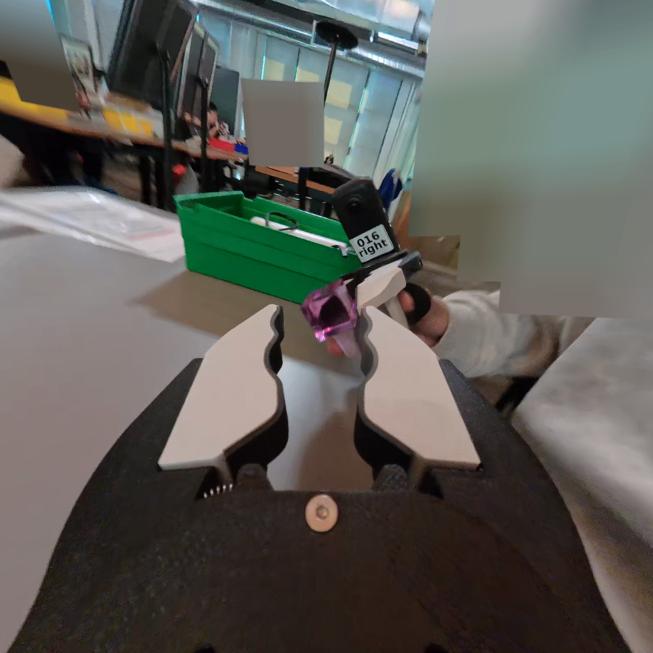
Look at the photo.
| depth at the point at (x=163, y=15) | 78 centimetres |
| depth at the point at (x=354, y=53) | 496 centimetres |
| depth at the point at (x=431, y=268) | 412 centimetres |
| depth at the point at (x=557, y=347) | 32 centimetres |
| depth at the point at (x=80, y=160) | 232 centimetres |
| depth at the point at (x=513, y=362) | 33 centimetres |
